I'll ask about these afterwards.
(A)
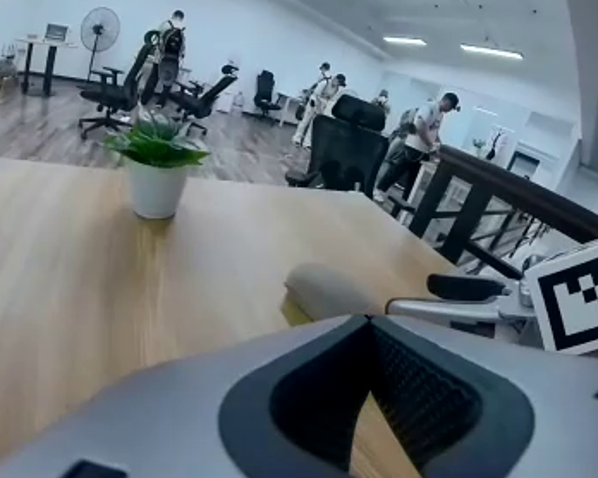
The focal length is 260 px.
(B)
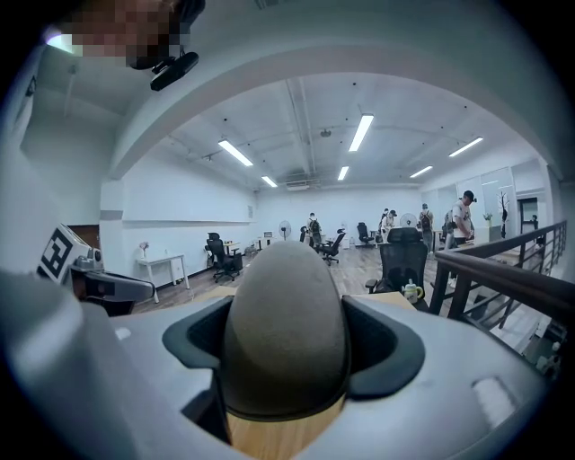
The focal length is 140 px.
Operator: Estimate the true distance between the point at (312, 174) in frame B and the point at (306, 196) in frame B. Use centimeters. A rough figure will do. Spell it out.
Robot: ninety-eight centimetres
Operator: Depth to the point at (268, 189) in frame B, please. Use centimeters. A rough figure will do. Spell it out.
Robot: six hundred seventeen centimetres
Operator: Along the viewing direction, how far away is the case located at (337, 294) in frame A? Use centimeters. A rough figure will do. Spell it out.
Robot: thirty-three centimetres
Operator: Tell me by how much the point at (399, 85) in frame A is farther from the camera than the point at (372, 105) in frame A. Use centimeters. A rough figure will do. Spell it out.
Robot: three hundred forty-two centimetres
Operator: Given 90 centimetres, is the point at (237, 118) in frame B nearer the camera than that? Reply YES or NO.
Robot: NO
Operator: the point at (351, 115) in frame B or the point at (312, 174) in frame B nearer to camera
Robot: the point at (351, 115) in frame B
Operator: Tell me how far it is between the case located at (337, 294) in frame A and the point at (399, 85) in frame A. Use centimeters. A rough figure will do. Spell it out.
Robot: six hundred eleven centimetres
